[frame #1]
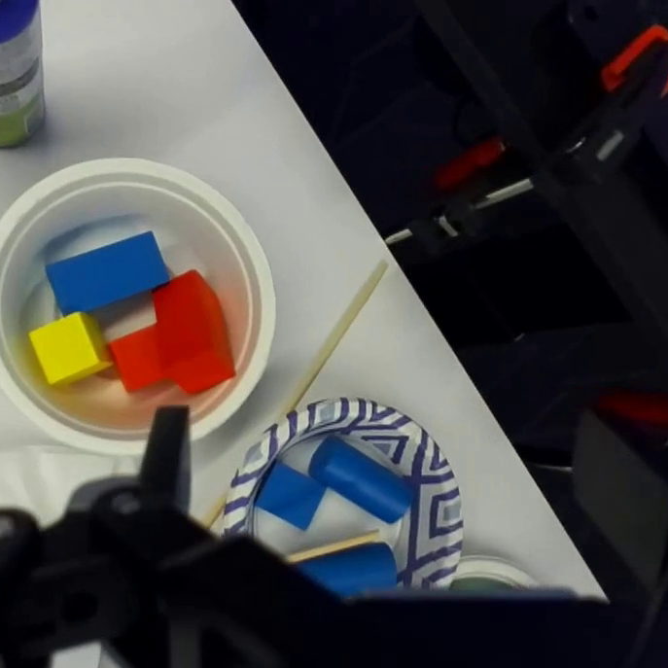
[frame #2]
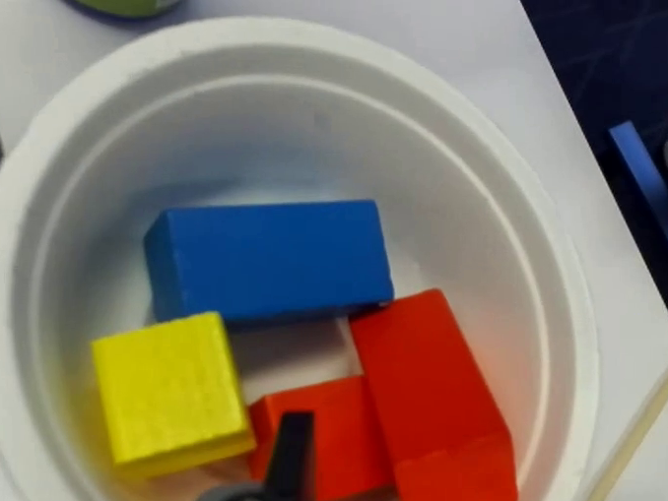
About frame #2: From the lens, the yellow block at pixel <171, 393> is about 0.164m away.
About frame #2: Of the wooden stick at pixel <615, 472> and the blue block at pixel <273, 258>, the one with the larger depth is the wooden stick.
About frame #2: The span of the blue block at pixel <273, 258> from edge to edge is 0.031m.
